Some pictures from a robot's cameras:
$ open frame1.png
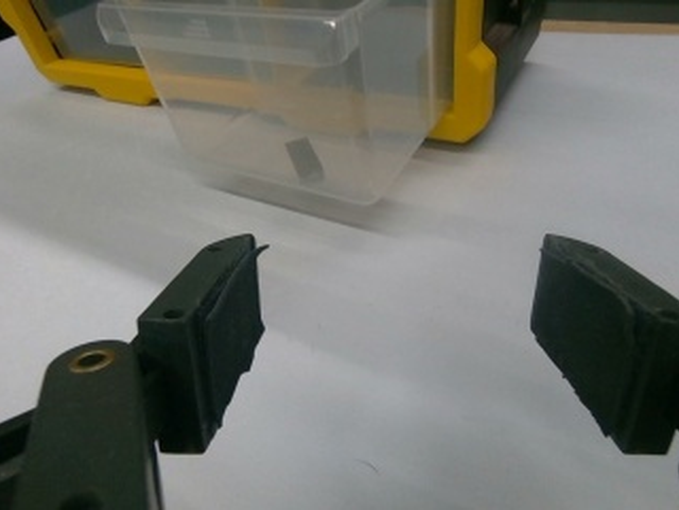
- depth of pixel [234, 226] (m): 0.24
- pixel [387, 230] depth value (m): 0.22
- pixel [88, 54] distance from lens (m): 0.38
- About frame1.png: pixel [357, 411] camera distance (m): 0.16
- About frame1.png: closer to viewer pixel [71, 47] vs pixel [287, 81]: pixel [287, 81]
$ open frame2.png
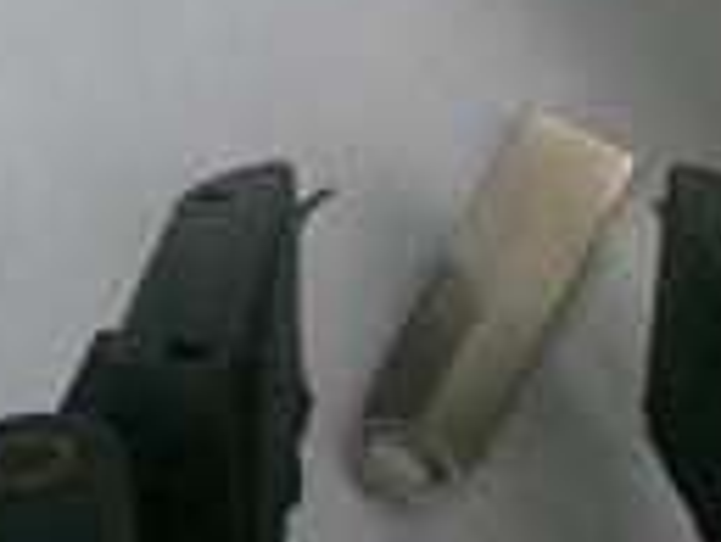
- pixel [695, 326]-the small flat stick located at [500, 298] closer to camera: pixel [695, 326]
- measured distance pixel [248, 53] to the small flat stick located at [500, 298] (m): 0.04
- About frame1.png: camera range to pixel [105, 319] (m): 0.20
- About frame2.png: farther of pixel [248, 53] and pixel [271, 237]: pixel [248, 53]
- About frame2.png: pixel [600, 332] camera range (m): 0.12
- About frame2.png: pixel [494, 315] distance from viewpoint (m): 0.12
